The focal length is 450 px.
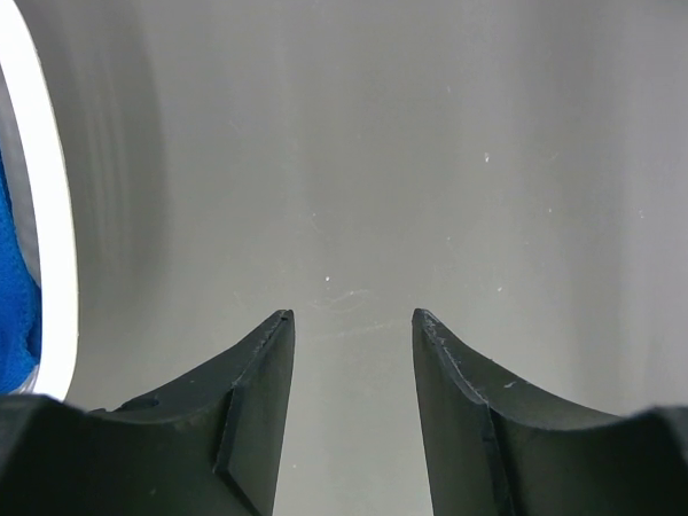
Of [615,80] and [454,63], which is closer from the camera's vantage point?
[454,63]

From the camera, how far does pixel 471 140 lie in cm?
33.7

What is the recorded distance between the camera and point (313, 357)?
0.316m

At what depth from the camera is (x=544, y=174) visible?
0.364 meters

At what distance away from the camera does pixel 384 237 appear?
323 millimetres

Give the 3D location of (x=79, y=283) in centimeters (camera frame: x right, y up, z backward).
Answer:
(-15.4, -1.5, -26.1)

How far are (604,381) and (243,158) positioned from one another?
0.388 m

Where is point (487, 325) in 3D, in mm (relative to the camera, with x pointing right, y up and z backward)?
(118, -55, -365)

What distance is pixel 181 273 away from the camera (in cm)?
27.9

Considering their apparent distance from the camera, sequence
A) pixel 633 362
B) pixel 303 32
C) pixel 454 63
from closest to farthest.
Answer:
pixel 303 32 < pixel 454 63 < pixel 633 362

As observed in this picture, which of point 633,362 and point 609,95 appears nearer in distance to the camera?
point 609,95

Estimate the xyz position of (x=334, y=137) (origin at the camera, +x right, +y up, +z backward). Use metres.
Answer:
(-0.007, 0.081, -0.301)

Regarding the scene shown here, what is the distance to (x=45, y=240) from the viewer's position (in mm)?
176

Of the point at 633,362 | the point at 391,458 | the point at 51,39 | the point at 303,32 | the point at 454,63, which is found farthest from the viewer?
the point at 633,362

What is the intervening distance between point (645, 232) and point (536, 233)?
0.131 meters

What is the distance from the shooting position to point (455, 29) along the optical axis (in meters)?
0.321

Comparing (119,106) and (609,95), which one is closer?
(119,106)

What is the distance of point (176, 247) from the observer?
0.906 ft

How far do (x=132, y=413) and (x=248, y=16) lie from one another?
26.8 cm

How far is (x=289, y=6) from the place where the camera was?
0.280 meters

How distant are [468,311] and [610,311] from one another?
0.526 feet

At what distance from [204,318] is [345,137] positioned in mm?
151

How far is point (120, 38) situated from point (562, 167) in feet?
1.092
